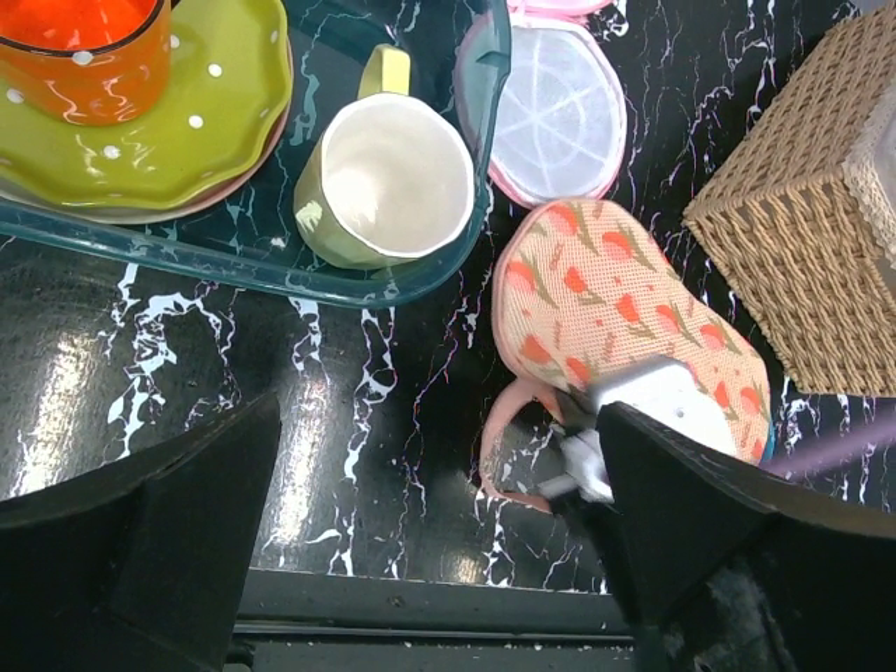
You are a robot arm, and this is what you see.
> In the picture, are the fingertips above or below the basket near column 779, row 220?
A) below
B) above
A) below
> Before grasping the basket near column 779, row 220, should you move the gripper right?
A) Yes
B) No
A) Yes
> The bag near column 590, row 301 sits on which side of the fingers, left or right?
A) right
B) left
A) right
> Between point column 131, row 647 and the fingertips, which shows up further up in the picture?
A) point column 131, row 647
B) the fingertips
B) the fingertips
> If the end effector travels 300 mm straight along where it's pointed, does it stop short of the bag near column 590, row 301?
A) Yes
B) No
B) No
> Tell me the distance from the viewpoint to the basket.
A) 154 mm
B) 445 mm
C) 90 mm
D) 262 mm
B) 445 mm
